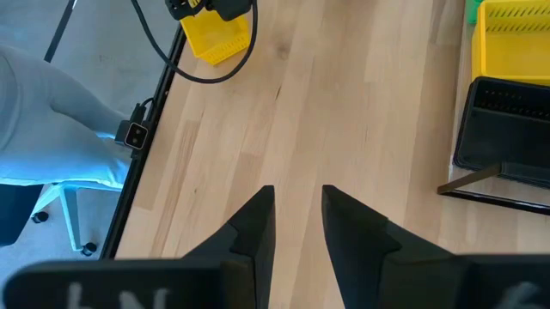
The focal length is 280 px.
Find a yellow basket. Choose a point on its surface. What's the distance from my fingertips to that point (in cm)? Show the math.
Where the fingertips would meet: at (300, 199), depth ≈ 10.9 cm
Yellow basket: at (218, 38), depth ≈ 57.6 cm
Forward = object depth − fingertip depth = 57.6 − 10.9 = 46.7 cm
Right of the fingertips ≈ -12.4 cm
Down from the fingertips ≈ -25.5 cm
Distance = √(forward² + right² + down²) = √(46.7² + (-12.4)² + (-25.5)²) = 54.6 cm
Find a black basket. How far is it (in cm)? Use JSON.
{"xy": [504, 125], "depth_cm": 36.8}
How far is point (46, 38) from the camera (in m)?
2.062
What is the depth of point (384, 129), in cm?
45.8
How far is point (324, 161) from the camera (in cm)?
46.6
